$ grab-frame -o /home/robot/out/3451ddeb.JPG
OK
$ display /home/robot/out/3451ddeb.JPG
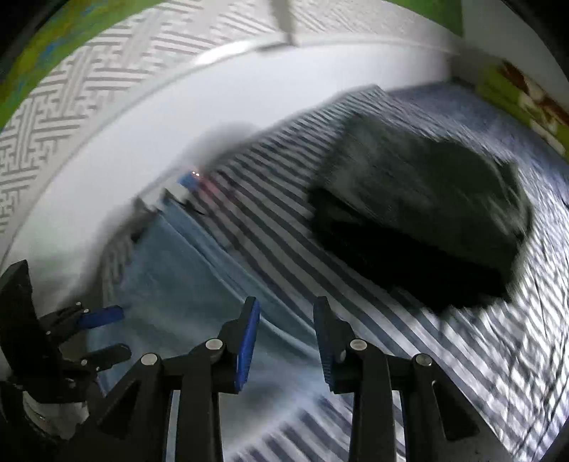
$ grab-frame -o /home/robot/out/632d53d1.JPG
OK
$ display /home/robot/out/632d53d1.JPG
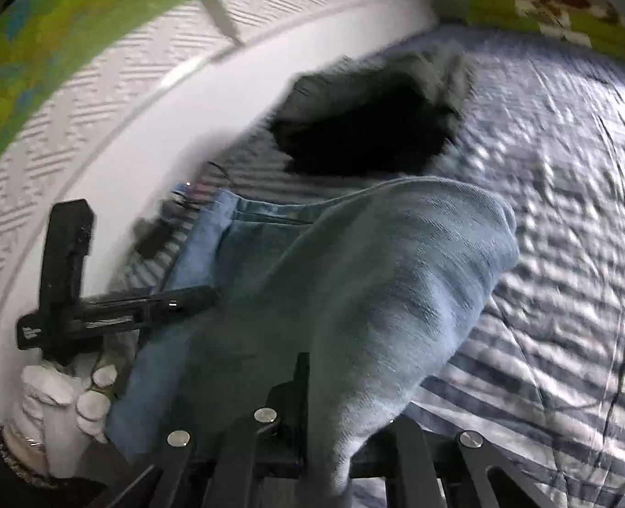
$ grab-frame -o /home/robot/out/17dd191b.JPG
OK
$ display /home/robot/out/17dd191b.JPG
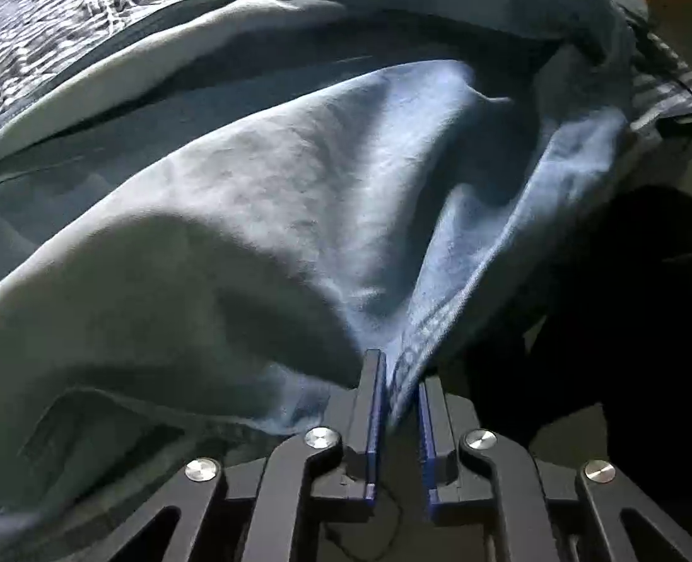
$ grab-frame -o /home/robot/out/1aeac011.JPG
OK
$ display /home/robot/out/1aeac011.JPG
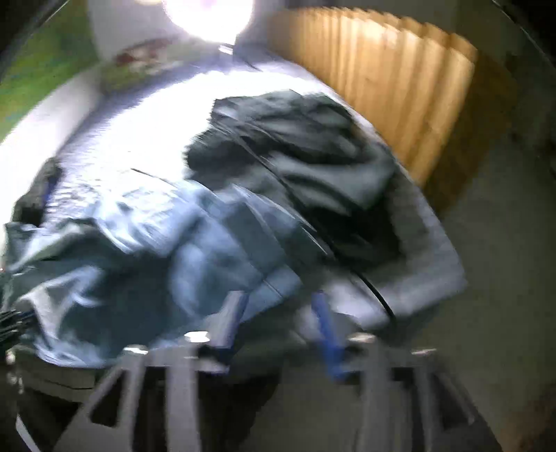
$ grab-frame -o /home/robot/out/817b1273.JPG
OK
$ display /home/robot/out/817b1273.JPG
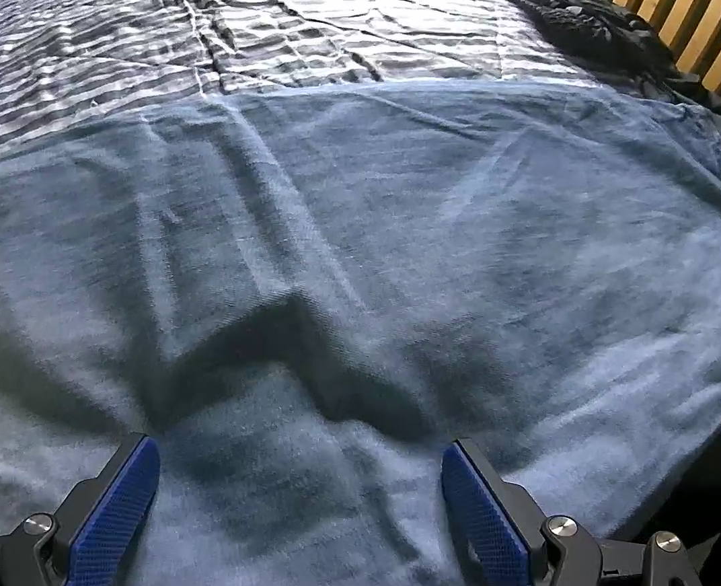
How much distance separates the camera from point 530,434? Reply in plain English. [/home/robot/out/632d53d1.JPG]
9.9cm from the camera.
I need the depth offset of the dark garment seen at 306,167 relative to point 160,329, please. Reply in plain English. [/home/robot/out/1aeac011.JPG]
6.1cm more distance.
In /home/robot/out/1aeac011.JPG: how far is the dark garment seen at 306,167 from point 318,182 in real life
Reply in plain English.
About 3.7cm.
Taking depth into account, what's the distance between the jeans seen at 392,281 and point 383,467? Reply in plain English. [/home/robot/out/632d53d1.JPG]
Around 5.6cm, point to point.
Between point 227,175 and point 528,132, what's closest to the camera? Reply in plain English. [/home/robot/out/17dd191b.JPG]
Point 227,175, I think.
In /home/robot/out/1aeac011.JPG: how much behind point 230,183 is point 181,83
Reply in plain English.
Something like 32.8cm.
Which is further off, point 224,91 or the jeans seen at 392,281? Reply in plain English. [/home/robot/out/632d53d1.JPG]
Point 224,91, I'd say.
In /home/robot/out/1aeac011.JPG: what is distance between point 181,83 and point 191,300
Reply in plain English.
Straight line: 85.0cm.
